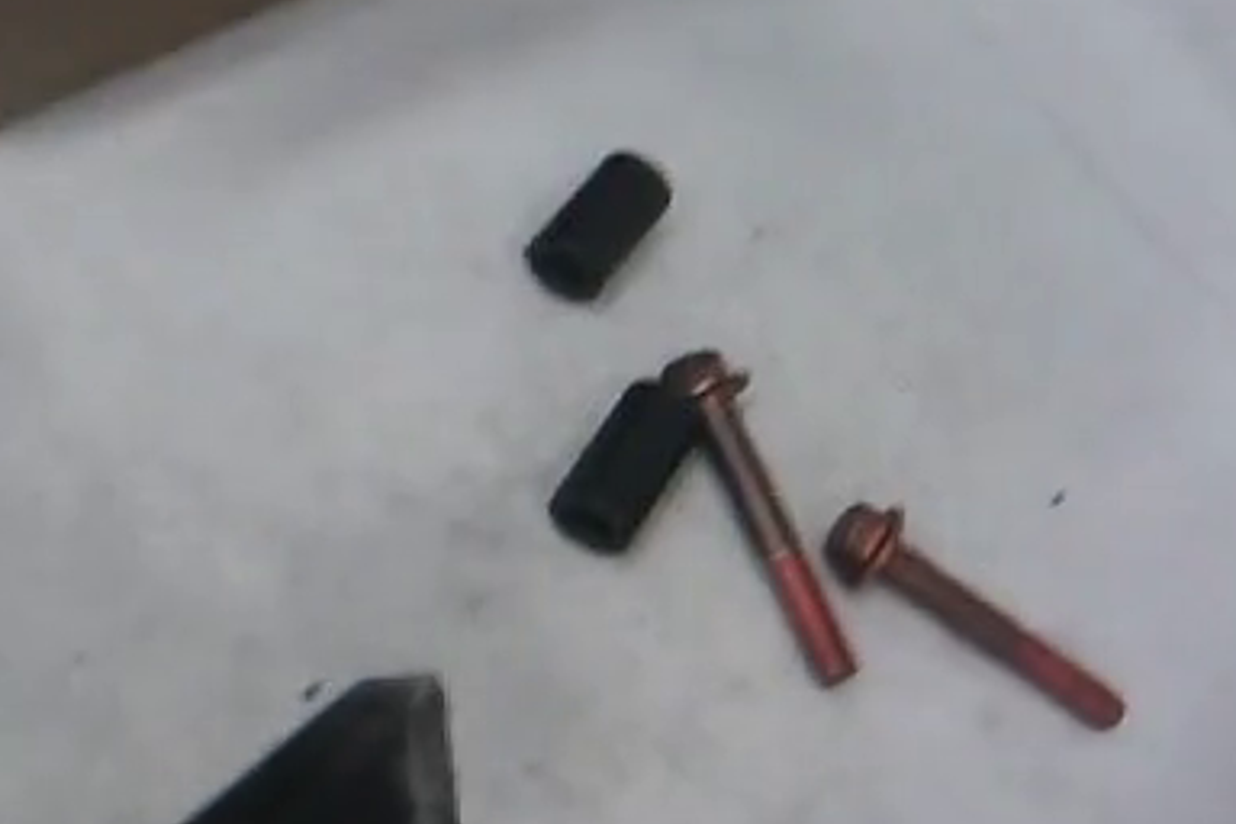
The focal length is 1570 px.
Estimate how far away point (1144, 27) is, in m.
0.423
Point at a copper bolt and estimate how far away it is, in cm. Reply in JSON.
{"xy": [864, 542], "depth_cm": 31.0}
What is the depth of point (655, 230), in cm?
33.0
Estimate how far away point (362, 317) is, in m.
0.294
